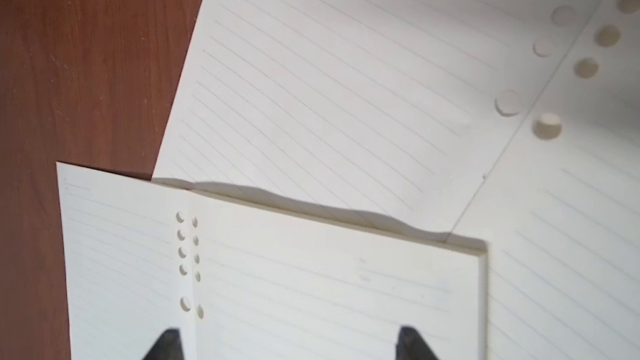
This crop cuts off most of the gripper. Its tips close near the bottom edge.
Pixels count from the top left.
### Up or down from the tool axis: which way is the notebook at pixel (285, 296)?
down

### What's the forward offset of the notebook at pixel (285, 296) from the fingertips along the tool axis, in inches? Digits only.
3.1

